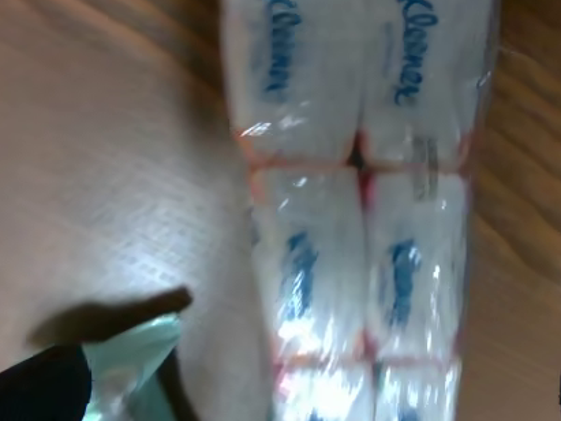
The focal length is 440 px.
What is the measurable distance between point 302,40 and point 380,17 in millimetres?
17

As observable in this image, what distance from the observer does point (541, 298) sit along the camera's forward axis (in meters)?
0.20

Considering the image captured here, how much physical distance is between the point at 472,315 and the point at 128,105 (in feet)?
0.56

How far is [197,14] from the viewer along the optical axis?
0.15 m

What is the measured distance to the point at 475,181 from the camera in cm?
17.8

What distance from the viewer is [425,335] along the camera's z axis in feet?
0.38

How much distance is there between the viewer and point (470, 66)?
9.5 centimetres

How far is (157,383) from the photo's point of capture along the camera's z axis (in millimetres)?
195

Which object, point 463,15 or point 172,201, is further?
point 172,201

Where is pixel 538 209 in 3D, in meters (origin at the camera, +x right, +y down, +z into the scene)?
(0.110, 0.000, 0.183)

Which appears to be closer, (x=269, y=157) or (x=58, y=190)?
(x=269, y=157)

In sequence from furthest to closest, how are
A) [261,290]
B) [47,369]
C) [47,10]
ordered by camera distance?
1. [47,10]
2. [261,290]
3. [47,369]

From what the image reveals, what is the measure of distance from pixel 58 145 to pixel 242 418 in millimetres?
145

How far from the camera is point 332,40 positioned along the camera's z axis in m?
0.09

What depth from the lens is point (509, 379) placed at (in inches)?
8.31

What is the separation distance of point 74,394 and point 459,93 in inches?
4.14

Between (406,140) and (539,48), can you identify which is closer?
(406,140)

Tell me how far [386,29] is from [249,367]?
15.8cm

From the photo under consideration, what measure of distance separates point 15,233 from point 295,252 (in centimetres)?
12.6

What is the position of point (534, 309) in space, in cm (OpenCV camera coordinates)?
(11.7, 4.6, 19.9)

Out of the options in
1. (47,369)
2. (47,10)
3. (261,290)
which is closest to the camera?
(47,369)

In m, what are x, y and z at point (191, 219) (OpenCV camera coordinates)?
(-0.035, 0.004, 0.176)

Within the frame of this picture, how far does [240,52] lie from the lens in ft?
0.31
